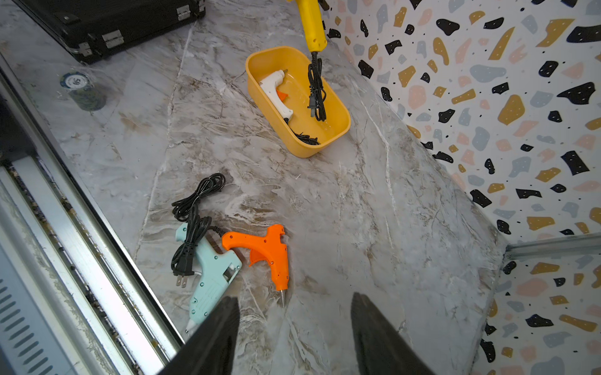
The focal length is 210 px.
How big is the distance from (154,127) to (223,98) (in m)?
0.15

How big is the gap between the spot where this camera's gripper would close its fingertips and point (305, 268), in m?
0.31

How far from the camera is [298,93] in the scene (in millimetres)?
533

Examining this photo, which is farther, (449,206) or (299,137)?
(449,206)

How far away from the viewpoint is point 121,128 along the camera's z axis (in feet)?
1.23

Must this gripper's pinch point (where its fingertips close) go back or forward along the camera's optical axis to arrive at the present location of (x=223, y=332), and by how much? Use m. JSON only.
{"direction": "back", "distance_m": 0.018}

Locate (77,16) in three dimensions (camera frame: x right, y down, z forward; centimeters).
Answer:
(-37.0, -26.8, 35.4)

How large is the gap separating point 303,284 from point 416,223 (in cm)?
31.9

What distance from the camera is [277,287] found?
345 mm

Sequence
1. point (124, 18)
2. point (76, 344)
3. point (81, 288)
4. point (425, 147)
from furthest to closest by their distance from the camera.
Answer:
1. point (425, 147)
2. point (124, 18)
3. point (81, 288)
4. point (76, 344)

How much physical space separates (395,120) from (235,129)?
18.39 inches

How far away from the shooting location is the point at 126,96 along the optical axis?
0.40m

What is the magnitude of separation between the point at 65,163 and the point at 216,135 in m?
0.23

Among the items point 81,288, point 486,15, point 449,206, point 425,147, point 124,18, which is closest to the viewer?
point 81,288

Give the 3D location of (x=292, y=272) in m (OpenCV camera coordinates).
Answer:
(-0.006, 0.145, 0.379)

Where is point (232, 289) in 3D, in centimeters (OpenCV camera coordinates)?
(-10.3, 15.6, 34.0)

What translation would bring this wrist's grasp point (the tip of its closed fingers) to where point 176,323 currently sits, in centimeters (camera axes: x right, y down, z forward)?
(-17.3, 13.4, 20.8)

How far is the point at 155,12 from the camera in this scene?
427 mm

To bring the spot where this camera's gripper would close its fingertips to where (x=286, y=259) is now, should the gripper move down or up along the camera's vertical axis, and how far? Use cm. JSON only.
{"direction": "down", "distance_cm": 6.8}

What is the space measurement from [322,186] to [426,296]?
309mm

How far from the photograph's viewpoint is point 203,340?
6.7 centimetres

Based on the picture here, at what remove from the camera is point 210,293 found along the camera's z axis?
12.12 inches

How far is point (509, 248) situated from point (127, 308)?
0.91 metres

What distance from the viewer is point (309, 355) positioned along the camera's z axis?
1.116 ft

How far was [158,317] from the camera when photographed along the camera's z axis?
300mm

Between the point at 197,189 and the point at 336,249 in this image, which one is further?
the point at 336,249

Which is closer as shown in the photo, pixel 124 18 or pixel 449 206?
pixel 124 18
